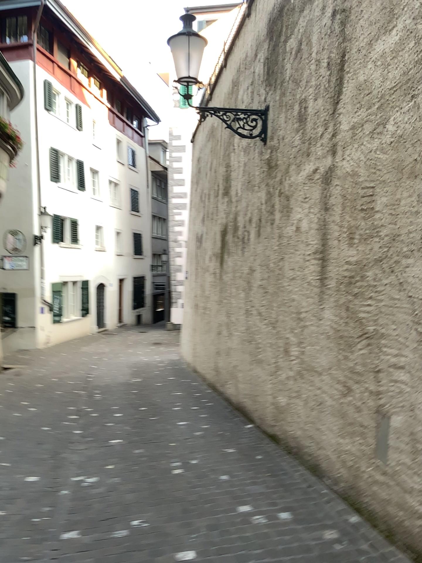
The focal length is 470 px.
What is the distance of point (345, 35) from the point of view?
3.45 meters

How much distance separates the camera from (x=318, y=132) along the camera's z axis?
3908 mm

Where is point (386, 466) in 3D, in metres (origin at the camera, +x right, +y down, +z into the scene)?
(1.01, 1.09, 2.67)

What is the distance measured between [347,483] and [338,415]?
1.45 feet

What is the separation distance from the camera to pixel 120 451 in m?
4.71

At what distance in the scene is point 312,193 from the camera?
157 inches

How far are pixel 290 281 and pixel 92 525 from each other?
260cm

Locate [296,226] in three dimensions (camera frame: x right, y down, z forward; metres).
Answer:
(0.80, -0.45, 4.34)

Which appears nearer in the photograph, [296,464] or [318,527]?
[318,527]

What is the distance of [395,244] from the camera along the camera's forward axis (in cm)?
267

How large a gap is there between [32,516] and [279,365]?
252 cm

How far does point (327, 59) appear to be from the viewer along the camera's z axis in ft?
12.4

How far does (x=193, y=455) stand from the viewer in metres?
4.45

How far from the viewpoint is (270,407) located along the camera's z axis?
4.92 metres

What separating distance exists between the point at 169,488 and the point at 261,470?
82 cm

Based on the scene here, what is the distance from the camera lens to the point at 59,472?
4.15 meters

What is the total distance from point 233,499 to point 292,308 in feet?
5.71

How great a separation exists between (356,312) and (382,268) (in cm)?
41

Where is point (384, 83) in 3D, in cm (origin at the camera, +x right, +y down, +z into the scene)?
(106, -116, 283)
